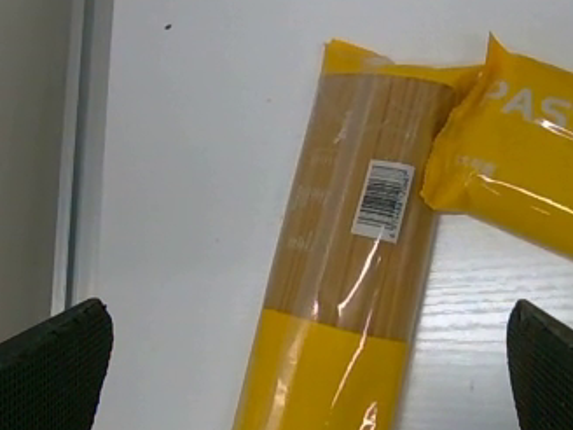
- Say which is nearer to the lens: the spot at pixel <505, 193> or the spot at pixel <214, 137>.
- the spot at pixel <505, 193>
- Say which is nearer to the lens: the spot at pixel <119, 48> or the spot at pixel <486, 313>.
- the spot at pixel <486, 313>
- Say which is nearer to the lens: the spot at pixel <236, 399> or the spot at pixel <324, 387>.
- the spot at pixel <324, 387>
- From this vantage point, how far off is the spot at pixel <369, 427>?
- around 12.9 inches
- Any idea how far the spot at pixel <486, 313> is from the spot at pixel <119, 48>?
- around 11.1 inches
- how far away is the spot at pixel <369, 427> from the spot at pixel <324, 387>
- around 1.2 inches
